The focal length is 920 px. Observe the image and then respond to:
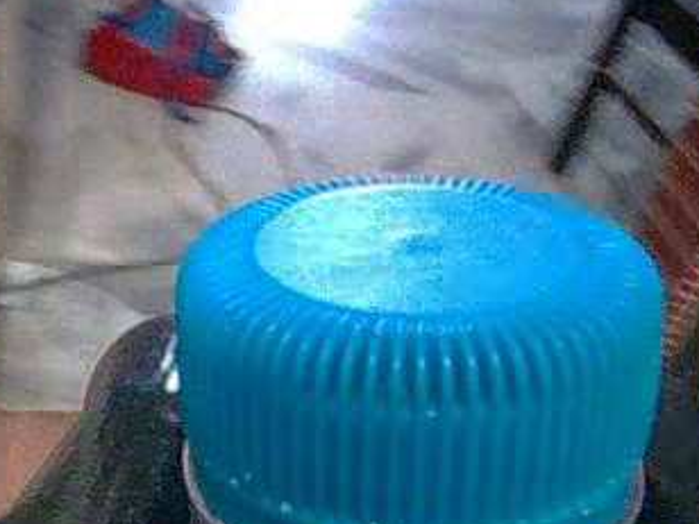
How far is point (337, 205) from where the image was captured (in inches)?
2.87

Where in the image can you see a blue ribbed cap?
(416, 366)

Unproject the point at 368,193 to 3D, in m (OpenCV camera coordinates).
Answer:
(0.001, -0.005, 0.075)

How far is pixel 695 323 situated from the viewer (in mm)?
1138

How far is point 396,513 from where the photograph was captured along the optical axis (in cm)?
5.7

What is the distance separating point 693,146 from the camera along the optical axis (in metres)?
1.149

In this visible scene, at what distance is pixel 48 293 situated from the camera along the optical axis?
1.162 meters

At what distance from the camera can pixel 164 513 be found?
0.065 metres

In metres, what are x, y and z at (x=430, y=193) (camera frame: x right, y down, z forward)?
(0.006, -0.005, 0.075)

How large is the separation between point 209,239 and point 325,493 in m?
0.021

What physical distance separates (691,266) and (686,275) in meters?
0.012

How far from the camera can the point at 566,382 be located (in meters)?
0.057

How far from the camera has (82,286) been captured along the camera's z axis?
1184 millimetres

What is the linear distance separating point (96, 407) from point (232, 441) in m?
0.019
